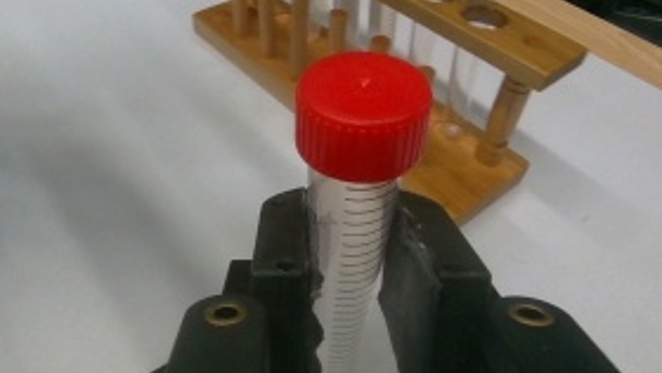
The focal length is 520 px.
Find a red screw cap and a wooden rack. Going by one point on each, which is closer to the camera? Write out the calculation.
Red screw cap: at (365, 97), depth ≈ 6.6 cm
Wooden rack: at (474, 149), depth ≈ 28.5 cm
Depths: 6.6 < 28.5
Closer: red screw cap
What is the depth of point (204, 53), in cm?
36.4
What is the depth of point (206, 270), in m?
0.245
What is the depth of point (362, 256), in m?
0.088
